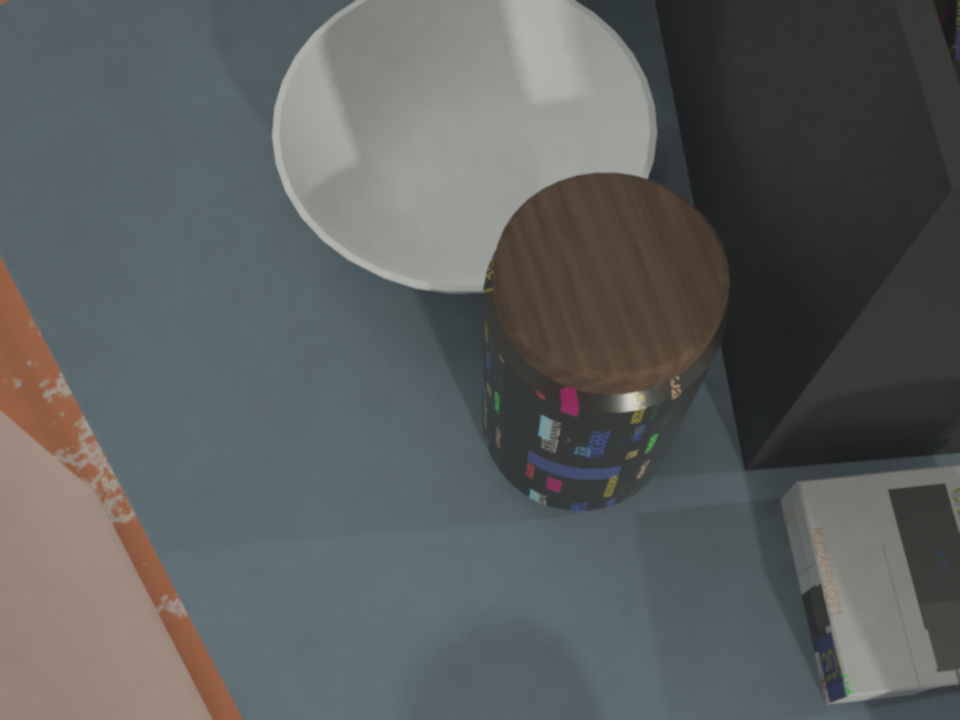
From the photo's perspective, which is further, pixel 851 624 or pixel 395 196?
pixel 395 196

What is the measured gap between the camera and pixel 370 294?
1.612ft

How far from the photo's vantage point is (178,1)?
559 mm

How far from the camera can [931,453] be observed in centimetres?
45.8

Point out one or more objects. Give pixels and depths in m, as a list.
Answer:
- jar (597,335): 0.328 m

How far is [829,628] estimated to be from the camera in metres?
0.407

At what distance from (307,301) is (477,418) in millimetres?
96

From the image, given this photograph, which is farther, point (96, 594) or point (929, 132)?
point (96, 594)

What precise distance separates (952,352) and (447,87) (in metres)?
0.277

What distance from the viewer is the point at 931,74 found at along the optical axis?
26.9 cm

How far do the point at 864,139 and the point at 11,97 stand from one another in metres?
0.417

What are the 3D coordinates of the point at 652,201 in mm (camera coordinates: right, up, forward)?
(55, 51, 346)

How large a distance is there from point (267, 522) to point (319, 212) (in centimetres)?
13.5

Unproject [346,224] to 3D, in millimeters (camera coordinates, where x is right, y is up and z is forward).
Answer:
(-60, 61, 483)

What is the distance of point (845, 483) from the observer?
426 millimetres

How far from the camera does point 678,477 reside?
0.456m

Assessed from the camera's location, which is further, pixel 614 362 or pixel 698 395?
pixel 698 395

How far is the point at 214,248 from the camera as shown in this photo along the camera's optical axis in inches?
19.72
